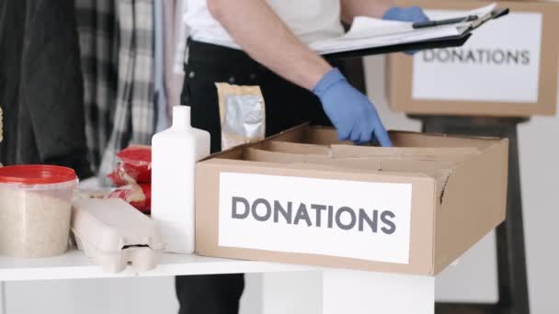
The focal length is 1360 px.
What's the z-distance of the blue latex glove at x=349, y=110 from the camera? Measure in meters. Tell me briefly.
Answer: Estimated at 2.36 meters.
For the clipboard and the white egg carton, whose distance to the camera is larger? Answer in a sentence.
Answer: The clipboard sits farther back.
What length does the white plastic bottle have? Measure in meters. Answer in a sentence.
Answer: I make the white plastic bottle about 0.21 meters.
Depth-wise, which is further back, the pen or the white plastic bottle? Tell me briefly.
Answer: Farther: the pen
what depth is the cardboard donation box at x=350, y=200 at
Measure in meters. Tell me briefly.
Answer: Roughly 1.91 meters.
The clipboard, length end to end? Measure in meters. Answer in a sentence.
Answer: It measures roughly 0.33 meters.
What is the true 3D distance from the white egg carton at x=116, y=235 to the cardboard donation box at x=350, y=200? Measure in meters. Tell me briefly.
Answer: Best guess: 0.33 meters.
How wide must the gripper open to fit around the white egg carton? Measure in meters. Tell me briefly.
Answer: The white egg carton: about 0.09 meters.
